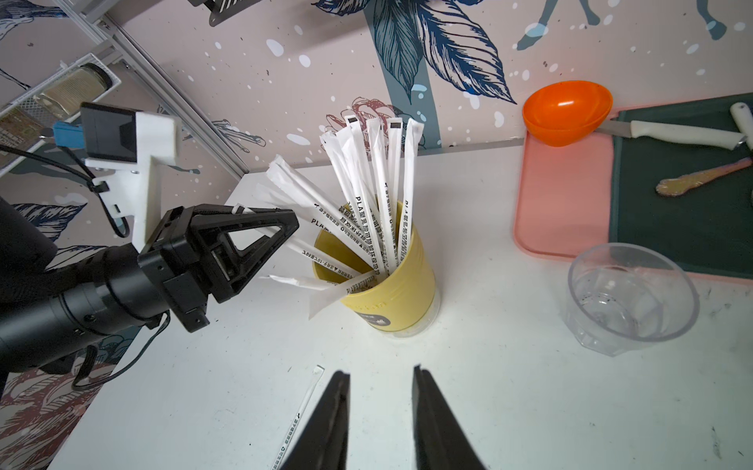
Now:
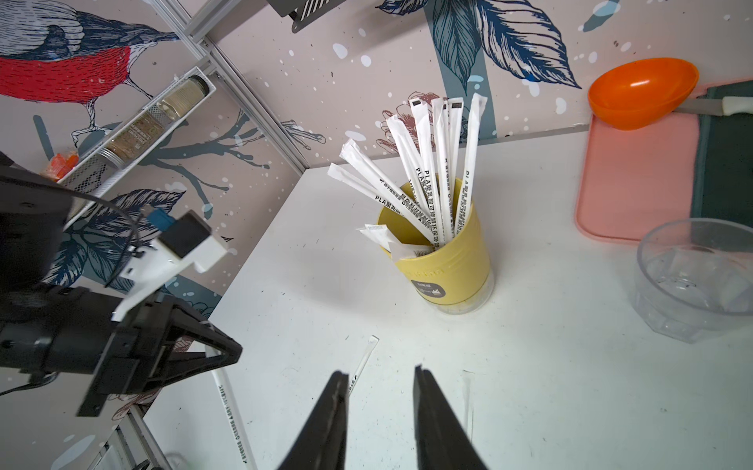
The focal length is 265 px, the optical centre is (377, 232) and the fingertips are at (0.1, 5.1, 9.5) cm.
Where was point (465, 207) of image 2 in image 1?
[407, 235]
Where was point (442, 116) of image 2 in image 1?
[380, 139]
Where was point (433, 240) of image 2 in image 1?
[373, 266]
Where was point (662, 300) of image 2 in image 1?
[588, 323]
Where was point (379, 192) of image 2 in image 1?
[314, 216]
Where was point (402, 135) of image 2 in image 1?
[339, 154]
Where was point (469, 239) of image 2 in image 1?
[411, 270]
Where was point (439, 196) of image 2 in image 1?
[380, 221]
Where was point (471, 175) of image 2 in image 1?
[410, 203]
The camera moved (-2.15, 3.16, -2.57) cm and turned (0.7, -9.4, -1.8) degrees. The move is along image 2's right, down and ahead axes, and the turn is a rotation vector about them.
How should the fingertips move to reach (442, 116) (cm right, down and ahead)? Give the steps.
Same point in image 1: (380, 139)
Lens distortion: small, but non-square pixels can throw off triangulation
Estimated depth ≈ 27.4 cm
Right of the camera ≈ 6.8 cm
Down from the camera ≈ -11.2 cm
From the fingertips = (right, down, depth) − fingertips = (6.8, -11.2, 27.4) − (0.1, 5.1, 9.5) = (6.7, -16.3, 17.9) cm
Between the fingers? no
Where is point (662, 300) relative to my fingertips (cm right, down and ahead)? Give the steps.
Same point in image 1: (588, 323)
Lens distortion: small
With the camera's turn undone = (588, 323) rotated by (-0.7, 9.4, 1.8) degrees = (668, 351)
Disparity in y = 351 − 300 = 51 px
Pixels from centre = 351 − 232 = 119 px
Depth = (focal length × move down − pixels from centre × move ahead) ÷ disparity = (265 × 3.16 − 119 × (-2.57)) ÷ 51 = (837.4 − (-305.83)) ÷ 51 = 1143.23 ÷ 51 = 22.4 cm
Right of the camera ≈ 24.3 cm
Down from the camera ≈ 5.4 cm
From the fingertips = (right, down, depth) − fingertips = (24.3, 5.4, 22.4) − (0.1, 5.1, 9.5) = (24.2, 0.3, 12.9) cm
Between the fingers? no
